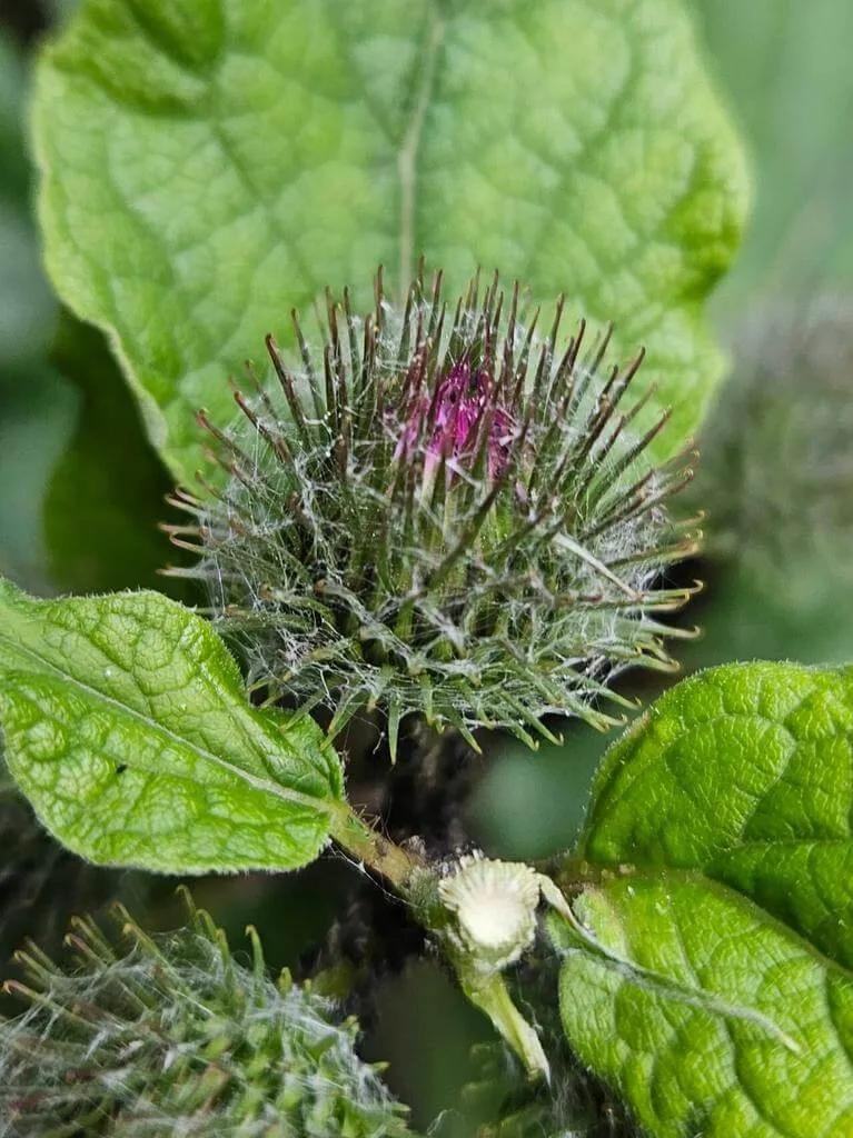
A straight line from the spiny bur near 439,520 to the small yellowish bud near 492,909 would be 2 centimeters long.
